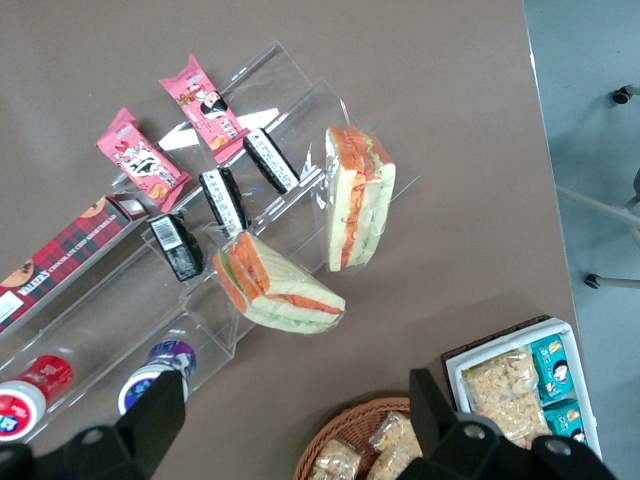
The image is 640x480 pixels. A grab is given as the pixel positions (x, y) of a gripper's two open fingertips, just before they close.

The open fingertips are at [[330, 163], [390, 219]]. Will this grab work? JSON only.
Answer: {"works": false, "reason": "slips"}

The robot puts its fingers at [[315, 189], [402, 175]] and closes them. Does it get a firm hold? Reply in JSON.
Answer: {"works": true}

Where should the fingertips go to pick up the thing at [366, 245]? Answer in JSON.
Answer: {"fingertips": [[321, 200], [399, 199]]}

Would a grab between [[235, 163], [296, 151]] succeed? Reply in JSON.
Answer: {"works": false, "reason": "blocked"}

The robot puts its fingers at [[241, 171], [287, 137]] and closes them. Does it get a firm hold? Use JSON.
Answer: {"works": true}

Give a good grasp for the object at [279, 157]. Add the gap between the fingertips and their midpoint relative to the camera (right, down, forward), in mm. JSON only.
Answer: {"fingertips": [[252, 182], [288, 143]], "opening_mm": 60, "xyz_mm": [-61, -88, 437]}

